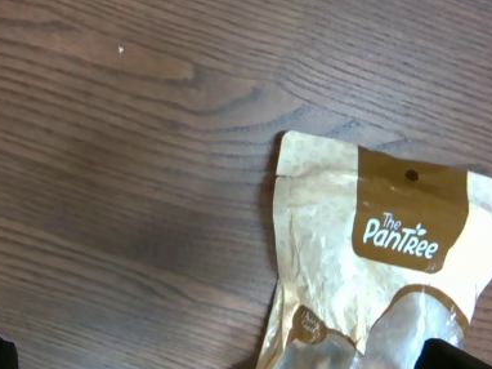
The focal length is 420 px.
Query: What distance lies between the bag @ column 402, row 298 and the tips of the gripper?
A) 18.1 cm
B) 10.7 cm
Result: A)
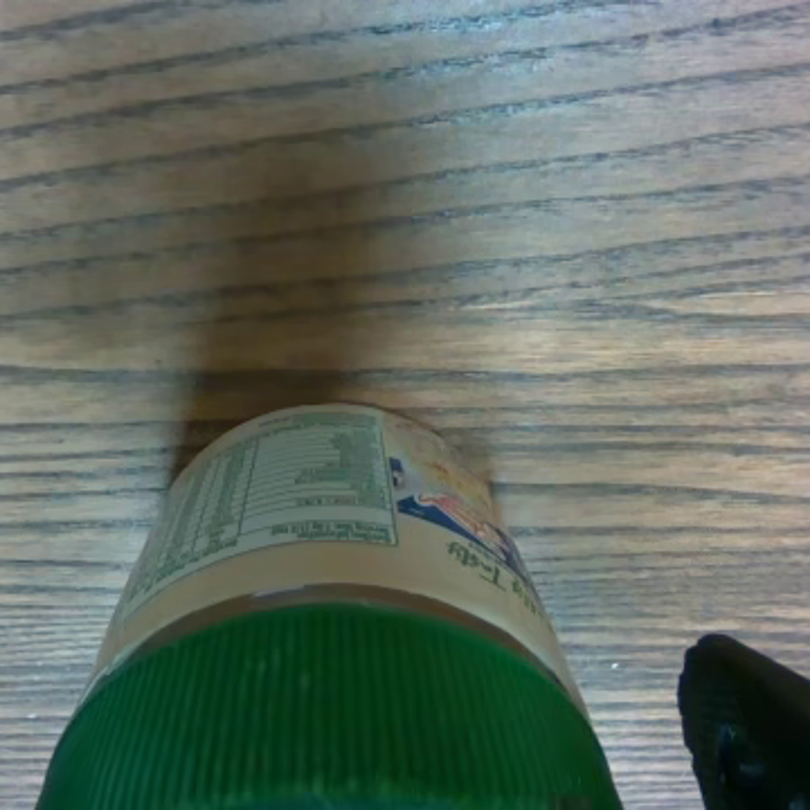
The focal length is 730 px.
Query: What distance lies between the tan printed label @ column 320, row 529 and the tips of the gripper?
A) 7.2 cm
B) 2.1 cm
C) 13.1 cm
D) 3.9 cm
Result: B)
